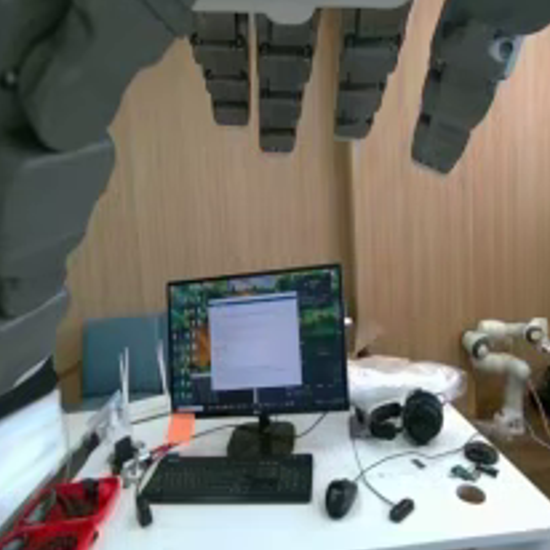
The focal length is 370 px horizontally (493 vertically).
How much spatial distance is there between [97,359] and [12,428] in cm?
156.0

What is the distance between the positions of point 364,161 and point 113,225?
188.9 centimetres

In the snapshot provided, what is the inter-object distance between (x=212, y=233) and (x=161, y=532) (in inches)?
81.53

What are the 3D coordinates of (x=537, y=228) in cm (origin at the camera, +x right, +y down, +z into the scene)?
(193.7, -25.9, 267.9)

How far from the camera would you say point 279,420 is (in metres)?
1.228

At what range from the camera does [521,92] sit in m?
2.628

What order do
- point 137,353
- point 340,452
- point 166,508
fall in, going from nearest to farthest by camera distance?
1. point 166,508
2. point 340,452
3. point 137,353

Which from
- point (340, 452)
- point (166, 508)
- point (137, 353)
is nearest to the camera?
point (166, 508)

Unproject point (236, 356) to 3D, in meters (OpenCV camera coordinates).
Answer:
(-0.117, 0.185, 1.107)

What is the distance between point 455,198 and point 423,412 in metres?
1.972

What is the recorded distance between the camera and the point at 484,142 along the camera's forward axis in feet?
8.615

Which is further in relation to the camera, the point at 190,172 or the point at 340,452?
the point at 190,172

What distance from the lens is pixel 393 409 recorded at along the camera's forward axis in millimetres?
1129

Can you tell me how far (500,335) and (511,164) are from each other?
0.952 metres

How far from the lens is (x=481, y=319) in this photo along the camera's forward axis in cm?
267.8

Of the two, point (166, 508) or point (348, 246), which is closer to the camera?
point (166, 508)

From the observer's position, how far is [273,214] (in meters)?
2.776

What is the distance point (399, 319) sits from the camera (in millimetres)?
2637

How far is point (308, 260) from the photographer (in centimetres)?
279.8

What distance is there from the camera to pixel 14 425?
1099 millimetres

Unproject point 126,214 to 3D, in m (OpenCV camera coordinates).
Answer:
(-1.118, -0.342, 2.749)

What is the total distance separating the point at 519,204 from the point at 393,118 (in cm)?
104.6
